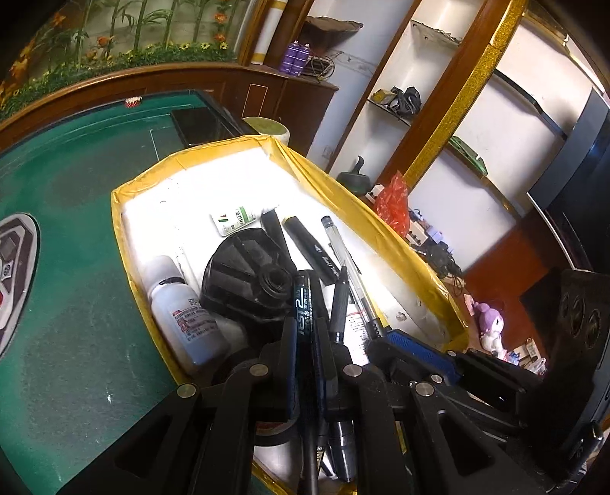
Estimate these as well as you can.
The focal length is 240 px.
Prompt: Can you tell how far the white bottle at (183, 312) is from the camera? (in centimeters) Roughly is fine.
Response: 12 cm.

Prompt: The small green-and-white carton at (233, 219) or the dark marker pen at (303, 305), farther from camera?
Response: The small green-and-white carton.

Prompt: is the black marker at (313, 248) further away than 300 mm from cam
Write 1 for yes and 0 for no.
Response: 0

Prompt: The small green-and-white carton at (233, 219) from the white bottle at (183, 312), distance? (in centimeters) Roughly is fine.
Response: 9 cm.

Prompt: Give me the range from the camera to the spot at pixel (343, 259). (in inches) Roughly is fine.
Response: 8 in.

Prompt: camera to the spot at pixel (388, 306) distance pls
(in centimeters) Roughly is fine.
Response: 20 cm.

